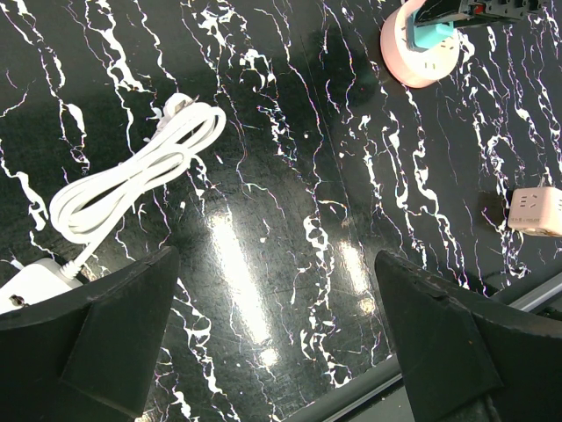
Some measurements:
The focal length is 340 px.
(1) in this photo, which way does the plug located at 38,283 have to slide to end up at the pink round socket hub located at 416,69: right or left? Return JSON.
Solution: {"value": "right"}
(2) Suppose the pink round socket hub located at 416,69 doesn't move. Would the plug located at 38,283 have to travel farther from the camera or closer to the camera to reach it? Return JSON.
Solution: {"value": "farther"}
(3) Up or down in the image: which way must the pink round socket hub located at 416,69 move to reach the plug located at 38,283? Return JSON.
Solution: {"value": "down"}
